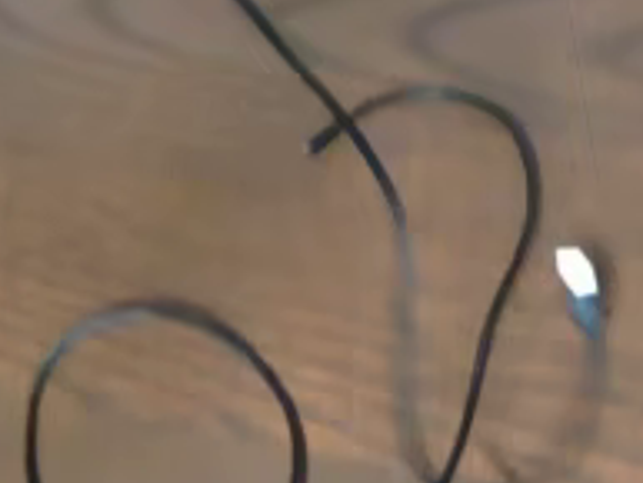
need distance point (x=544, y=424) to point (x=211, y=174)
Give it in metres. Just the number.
0.233
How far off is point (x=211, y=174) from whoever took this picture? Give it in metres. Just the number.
0.618
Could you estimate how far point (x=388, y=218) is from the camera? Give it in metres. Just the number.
0.585
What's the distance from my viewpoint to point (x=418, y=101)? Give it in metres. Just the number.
0.610
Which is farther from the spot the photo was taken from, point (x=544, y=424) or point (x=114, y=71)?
point (x=114, y=71)
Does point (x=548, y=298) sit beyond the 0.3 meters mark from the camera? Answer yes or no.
Yes
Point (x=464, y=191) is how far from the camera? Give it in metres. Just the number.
0.582
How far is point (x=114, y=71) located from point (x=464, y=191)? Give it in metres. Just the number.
0.227
